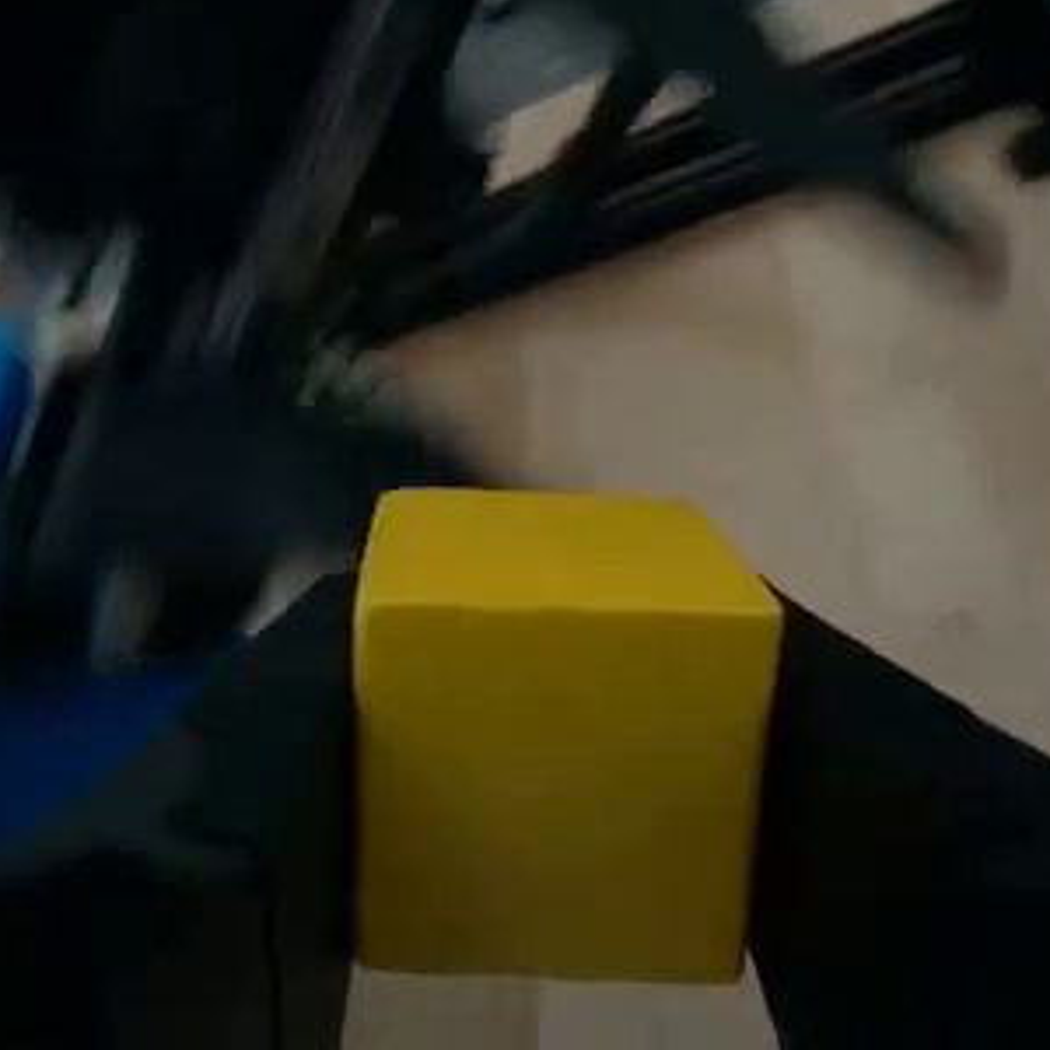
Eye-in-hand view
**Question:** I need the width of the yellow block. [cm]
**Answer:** 3 centimetres

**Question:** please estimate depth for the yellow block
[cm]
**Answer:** 8 centimetres

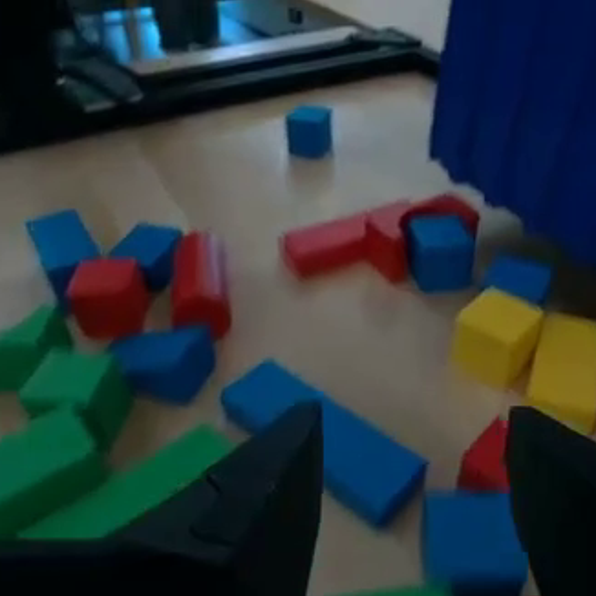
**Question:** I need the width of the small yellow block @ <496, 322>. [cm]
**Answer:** 4 centimetres

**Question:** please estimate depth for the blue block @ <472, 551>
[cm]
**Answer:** 19 centimetres

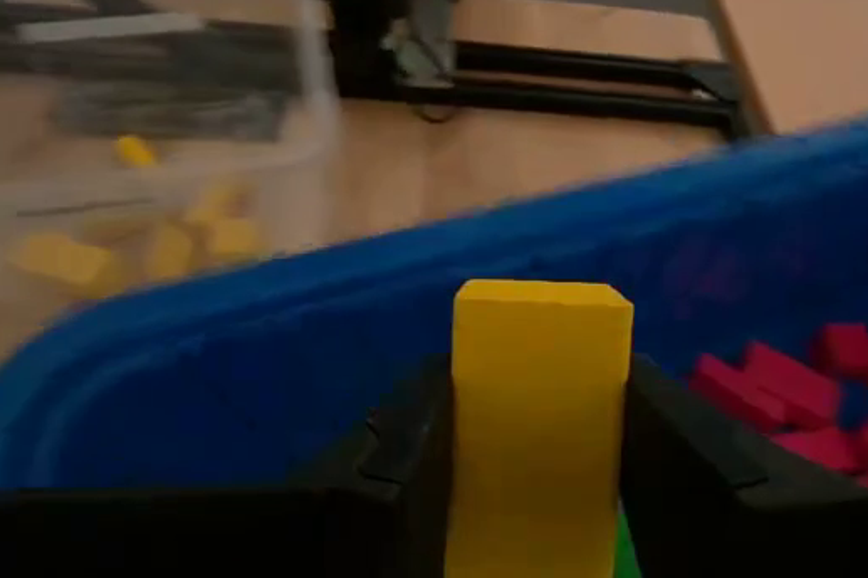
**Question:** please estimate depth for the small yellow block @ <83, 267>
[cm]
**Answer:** 37 centimetres

